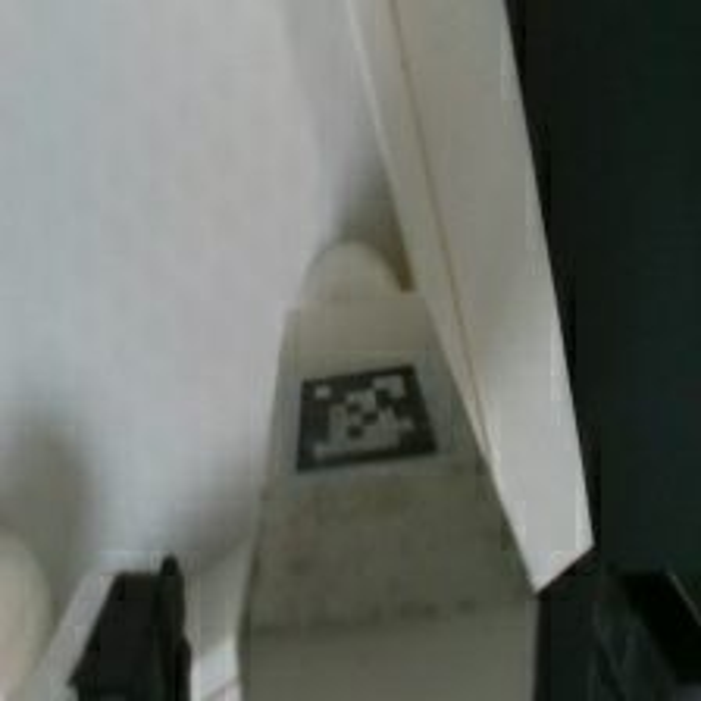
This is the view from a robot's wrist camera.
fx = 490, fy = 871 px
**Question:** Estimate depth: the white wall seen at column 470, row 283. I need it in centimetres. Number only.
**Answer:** 11.0

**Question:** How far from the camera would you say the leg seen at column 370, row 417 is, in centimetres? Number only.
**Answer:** 7.8

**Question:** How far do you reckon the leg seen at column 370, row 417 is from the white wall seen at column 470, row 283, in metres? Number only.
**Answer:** 0.042

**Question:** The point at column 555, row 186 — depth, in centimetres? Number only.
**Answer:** 13.6

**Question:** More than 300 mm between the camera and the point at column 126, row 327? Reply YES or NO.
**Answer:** NO

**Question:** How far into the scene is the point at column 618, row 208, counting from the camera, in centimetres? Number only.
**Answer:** 13.8

